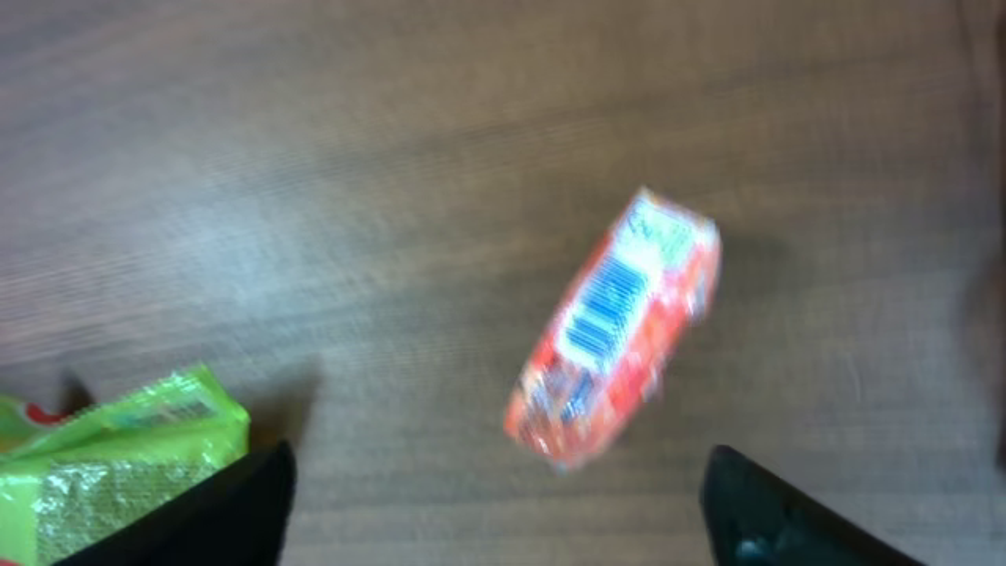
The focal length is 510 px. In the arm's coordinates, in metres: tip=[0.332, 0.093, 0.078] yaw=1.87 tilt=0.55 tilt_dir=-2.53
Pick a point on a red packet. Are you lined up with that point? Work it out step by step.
Red packet: at (637, 297)
Where the gripper would land: (525, 430)
Error right in the picture ≈ 0.029 m
Error up in the picture ≈ 0.034 m
Picture right, in the arm's axes = (cos(yaw), sin(yaw)) = (cos(1.87), sin(1.87)) = (-0.295, 0.956)
Picture up, in the arm's axes = (-sin(yaw), cos(yaw)) = (-0.956, -0.295)
Move = error right × picture right + error up × picture up = 0.029 × (-0.295, 0.956) + 0.034 × (-0.956, -0.295) = (-0.041, 0.018) m
Target = tip + move = (0.332, 0.093) + (-0.041, 0.018) = (0.291, 0.111) m
Distance to move = √((-0.041)² + 0.018²) = 0.045 m
Lined up (within 0.02 m)? 0.045 ≥ 0.02, so no
